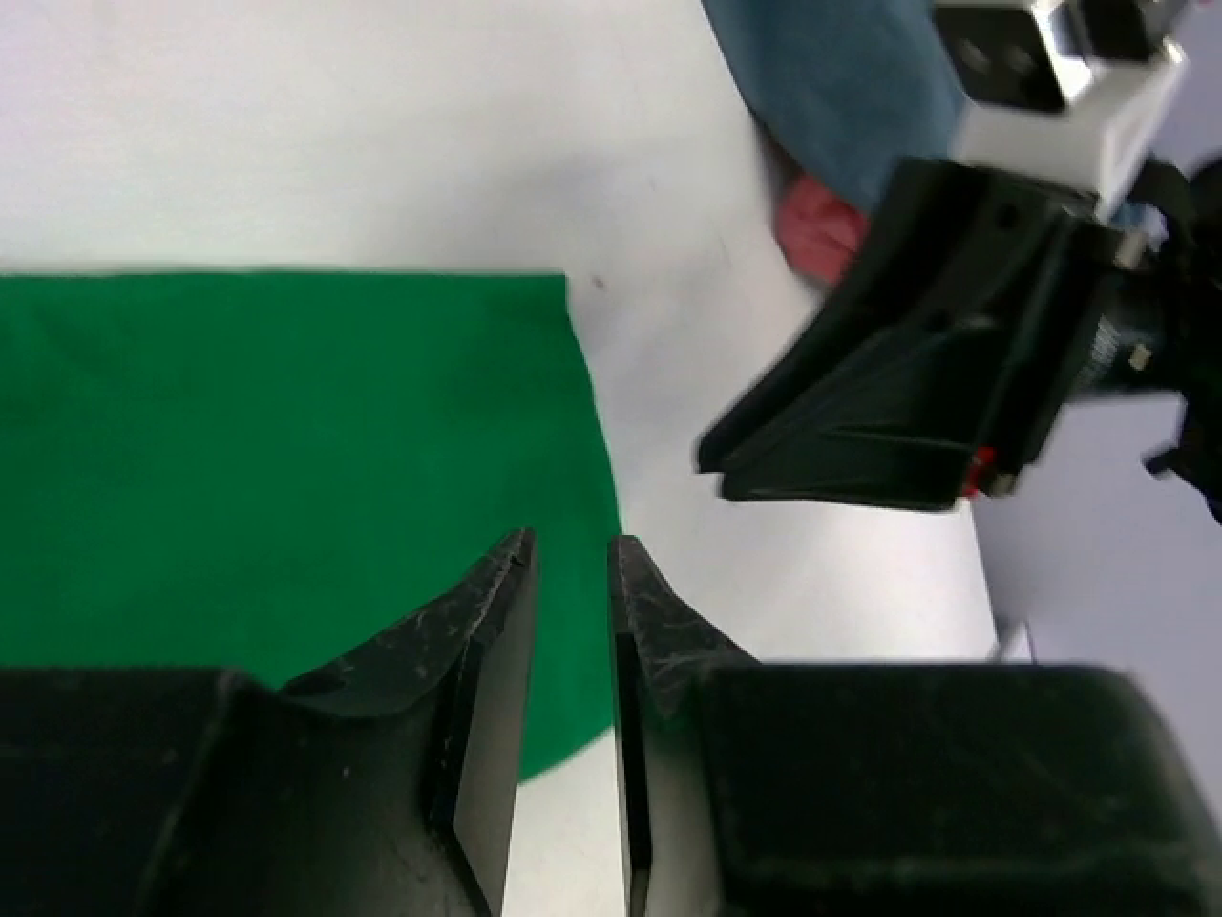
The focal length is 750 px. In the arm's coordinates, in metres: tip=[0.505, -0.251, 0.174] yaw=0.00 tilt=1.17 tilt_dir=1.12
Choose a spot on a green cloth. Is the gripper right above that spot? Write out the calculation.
Green cloth: pixel (256, 463)
Spot straight below the gripper: (272, 544)
Gap right in the picture ~ -0.007 m
Gap up in the picture ~ 0.027 m
Picture right, in the arm's axes = (cos(yaw), sin(yaw)) = (cos(0.00), sin(0.00)) = (1.000, 0.000)
Picture up, in the arm's axes = (-sin(yaw), cos(yaw)) = (0.000, 1.000)
Move = gap right * picture right + gap up * picture up = -0.007 * (1.000, 0.000) + 0.027 * (0.000, 1.000) = (-0.007, 0.027) m
Goal = tip + move = (0.505, -0.251) + (-0.007, 0.027) = (0.498, -0.224) m
Distance to move = sqrt((-0.007)**2 + 0.027**2) = 0.028 m
Lined up (within 0.02 m)? 0.028 >= 0.02, so no
